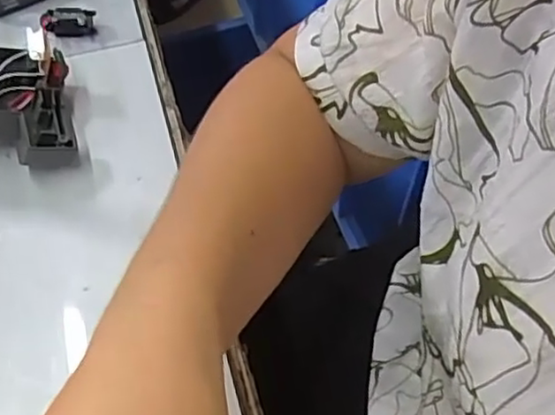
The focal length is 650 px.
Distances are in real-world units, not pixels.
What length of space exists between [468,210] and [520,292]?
5.0 centimetres

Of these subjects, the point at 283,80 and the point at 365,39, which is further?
the point at 283,80

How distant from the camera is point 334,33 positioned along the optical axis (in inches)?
11.40

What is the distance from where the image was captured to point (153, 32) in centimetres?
44.6

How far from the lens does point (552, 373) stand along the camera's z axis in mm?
213

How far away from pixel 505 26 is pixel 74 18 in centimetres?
28.9

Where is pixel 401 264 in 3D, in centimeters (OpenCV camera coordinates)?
(8.7, 4.0, 46.6)

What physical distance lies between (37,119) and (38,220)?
65 millimetres

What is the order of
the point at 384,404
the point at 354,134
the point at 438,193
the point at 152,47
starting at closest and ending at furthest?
the point at 438,193 → the point at 354,134 → the point at 384,404 → the point at 152,47

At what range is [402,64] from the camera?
270mm

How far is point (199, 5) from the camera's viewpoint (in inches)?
66.45

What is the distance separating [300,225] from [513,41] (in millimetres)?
120

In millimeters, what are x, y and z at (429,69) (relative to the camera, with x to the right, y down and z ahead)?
(59, -54, 256)

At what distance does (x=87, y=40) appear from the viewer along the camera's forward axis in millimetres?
426

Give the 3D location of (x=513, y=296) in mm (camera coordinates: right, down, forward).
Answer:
(80, 30, 226)

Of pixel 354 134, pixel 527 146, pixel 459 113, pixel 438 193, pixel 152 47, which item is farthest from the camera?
pixel 152 47

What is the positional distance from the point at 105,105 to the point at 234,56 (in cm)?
64.8

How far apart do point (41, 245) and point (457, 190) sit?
21.1 centimetres

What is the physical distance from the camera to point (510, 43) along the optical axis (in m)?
0.234

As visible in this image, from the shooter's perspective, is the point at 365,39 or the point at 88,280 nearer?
the point at 365,39

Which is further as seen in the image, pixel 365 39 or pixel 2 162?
pixel 2 162

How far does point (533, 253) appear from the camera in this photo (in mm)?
222

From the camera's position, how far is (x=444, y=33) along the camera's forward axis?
0.248 metres
